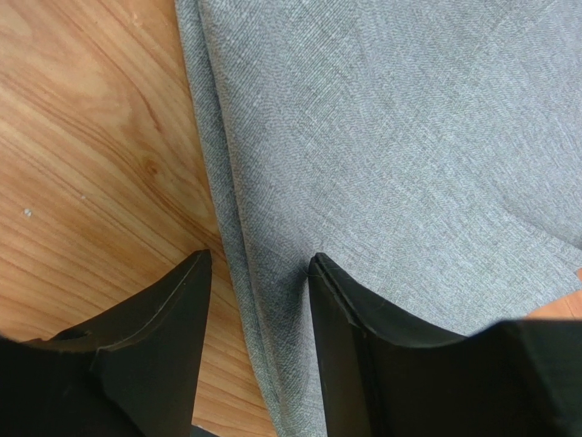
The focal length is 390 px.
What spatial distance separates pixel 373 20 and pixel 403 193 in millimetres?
77

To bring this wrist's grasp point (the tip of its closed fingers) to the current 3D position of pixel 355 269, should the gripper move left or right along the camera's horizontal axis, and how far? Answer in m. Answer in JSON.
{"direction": "right", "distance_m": 0.042}

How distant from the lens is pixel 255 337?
16.2cm

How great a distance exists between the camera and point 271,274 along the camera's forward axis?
0.503ft

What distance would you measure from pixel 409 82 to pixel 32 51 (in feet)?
0.488

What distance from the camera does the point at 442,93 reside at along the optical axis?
19.2 cm

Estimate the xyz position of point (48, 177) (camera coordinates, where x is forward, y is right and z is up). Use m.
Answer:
(0.118, -0.077, 0.013)

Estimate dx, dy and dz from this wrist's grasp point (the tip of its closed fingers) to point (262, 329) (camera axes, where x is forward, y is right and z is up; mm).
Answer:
(11, 1, -29)

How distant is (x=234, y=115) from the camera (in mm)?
136

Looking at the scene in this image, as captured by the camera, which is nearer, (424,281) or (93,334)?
(93,334)

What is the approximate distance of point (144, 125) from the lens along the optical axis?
0.130 m

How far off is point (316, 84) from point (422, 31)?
6.3 cm

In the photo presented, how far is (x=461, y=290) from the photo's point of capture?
0.735 ft

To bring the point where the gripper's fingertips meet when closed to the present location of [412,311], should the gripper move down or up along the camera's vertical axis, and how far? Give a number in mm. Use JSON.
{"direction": "down", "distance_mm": 32}

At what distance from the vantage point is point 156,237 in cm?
14.0

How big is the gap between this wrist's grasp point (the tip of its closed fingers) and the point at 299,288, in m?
0.024

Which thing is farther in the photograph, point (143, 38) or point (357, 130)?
point (357, 130)

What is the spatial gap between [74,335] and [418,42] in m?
0.177

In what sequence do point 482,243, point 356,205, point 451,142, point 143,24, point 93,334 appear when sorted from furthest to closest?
1. point 482,243
2. point 451,142
3. point 356,205
4. point 143,24
5. point 93,334

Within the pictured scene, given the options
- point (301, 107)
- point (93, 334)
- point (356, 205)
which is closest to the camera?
point (93, 334)

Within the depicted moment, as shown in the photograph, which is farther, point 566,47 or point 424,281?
point 566,47

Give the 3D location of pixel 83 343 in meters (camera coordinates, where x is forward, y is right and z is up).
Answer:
(0.063, -0.035, -0.021)

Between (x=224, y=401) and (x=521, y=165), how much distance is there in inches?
8.04

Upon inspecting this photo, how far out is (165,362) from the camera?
81 mm

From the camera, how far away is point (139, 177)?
13.3 cm

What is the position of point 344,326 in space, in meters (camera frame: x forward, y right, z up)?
(0.085, 0.011, -0.023)

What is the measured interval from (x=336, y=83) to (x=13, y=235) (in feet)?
0.425
